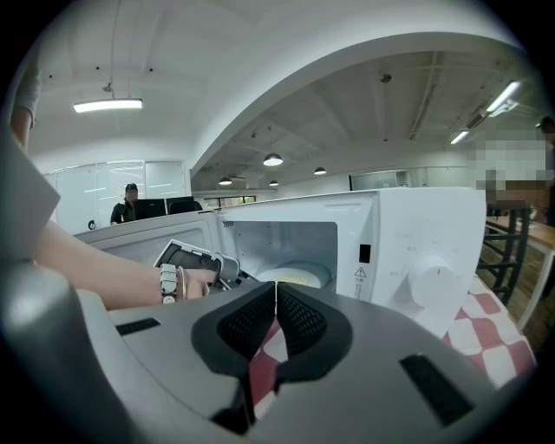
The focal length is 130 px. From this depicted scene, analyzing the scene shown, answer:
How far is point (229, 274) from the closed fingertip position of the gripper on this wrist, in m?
0.07

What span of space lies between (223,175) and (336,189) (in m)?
4.76

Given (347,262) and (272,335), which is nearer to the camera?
(347,262)

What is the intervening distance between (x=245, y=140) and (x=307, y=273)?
4196 millimetres

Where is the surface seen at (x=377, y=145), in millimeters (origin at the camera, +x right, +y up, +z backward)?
(3487, 2652, -3585)

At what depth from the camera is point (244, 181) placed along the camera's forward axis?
5709mm

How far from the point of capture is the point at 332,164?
476.6cm

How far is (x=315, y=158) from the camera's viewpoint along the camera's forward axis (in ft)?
16.77

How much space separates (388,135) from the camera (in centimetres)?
309.1

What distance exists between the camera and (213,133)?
1779mm

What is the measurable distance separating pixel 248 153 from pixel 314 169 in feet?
9.21

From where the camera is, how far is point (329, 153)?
470.0cm

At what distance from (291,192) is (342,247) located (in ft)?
20.80

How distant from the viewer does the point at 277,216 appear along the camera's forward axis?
0.661 ft

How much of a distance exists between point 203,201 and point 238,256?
5848 millimetres

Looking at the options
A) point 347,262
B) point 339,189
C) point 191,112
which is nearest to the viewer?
point 347,262

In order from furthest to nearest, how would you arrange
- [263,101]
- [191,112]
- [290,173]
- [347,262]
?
[290,173]
[191,112]
[263,101]
[347,262]

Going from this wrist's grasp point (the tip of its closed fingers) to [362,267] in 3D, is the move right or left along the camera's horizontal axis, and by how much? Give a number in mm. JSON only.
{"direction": "right", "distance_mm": 104}

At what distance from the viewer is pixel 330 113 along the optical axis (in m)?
2.56

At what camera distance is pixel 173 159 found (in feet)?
7.81

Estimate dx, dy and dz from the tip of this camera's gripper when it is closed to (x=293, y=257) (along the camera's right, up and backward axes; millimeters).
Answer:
(63, -90, -377)

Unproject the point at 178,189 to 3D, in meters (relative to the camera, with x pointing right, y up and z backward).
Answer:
(-2.365, 0.727, -2.593)

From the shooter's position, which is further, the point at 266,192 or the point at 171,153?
the point at 266,192

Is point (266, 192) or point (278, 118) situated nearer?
point (278, 118)

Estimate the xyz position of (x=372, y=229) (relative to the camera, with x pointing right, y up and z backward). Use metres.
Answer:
(0.098, -0.009, -0.119)

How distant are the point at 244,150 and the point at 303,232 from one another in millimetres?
4292

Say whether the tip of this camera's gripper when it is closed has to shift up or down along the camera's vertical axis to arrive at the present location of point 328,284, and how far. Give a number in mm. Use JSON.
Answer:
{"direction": "down", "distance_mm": 94}
